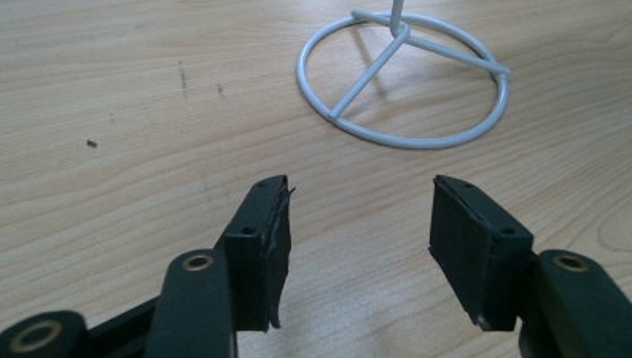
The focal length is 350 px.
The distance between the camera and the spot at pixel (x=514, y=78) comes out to 23 cm.
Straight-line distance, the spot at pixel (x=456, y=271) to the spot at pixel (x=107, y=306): 13 cm.
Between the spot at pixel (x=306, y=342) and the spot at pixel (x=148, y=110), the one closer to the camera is the spot at pixel (x=306, y=342).
